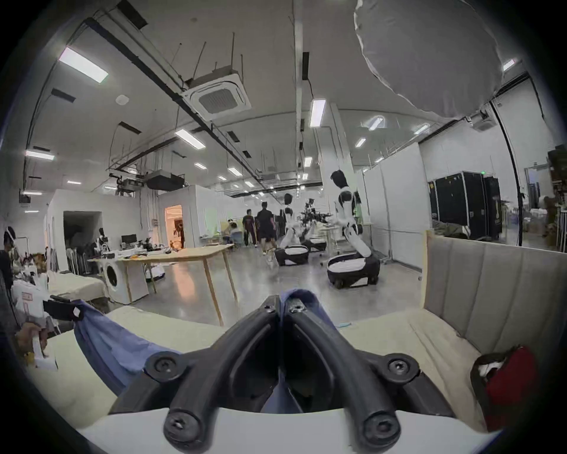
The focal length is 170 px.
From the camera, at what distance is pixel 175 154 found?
22.079ft

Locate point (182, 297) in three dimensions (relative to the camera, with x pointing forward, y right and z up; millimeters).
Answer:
(2211, -1604, -1115)

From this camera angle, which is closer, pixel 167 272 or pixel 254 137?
pixel 167 272

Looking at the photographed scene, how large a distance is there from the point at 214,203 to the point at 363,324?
26.928 feet

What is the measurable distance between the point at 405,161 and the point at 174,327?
3026 mm

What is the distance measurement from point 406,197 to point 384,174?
681mm

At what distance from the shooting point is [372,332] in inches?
20.97

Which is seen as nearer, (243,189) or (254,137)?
(254,137)

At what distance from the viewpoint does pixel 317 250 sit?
14.822 ft

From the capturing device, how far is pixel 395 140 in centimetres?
657.4

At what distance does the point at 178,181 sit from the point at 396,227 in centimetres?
760.1

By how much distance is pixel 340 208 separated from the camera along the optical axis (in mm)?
2066

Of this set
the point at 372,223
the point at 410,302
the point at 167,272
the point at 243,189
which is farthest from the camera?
the point at 243,189

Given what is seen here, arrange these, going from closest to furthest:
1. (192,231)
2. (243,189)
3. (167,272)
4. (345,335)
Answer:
(345,335) → (167,272) → (192,231) → (243,189)

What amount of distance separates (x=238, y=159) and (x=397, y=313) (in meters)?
6.657

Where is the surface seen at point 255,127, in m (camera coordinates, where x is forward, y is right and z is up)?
(6.242, -1.214, 4.234)

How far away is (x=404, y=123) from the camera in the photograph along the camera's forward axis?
5.420 m

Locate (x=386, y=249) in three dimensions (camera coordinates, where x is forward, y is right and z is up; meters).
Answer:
(2.717, 1.911, -0.410)

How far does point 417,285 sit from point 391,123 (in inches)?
297.20

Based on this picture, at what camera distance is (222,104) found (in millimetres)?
2433

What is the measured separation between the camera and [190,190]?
21.125 ft

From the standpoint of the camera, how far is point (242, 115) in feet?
17.625

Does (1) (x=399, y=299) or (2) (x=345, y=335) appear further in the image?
(1) (x=399, y=299)
